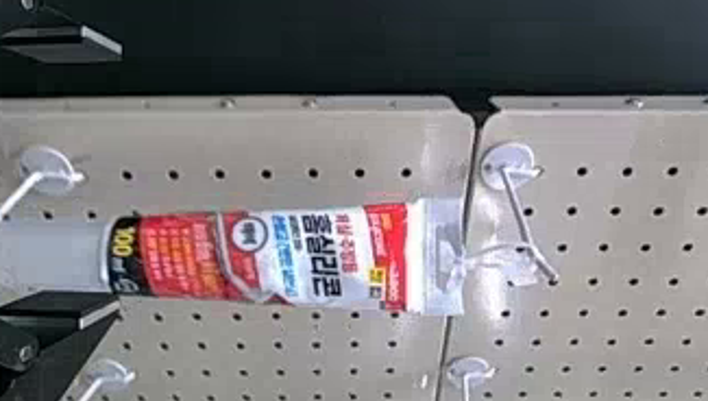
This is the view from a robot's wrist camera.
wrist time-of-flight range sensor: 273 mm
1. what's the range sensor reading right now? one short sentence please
the range sensor reads 273 mm.
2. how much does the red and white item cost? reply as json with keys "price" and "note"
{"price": null, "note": "can't tell the price from the photo"}
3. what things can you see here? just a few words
a tube, pegboard panels, white hooks, black gripper fingers
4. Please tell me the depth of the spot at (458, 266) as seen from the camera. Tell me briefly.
Along the camera's viewing axis, the spot at (458, 266) is 8.7 inches out.
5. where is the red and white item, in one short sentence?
it's hanging from a white hook on the pegboard.
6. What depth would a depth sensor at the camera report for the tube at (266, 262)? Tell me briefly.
Relative to the camera, the tube at (266, 262) sits at a depth of 8.0 inches.
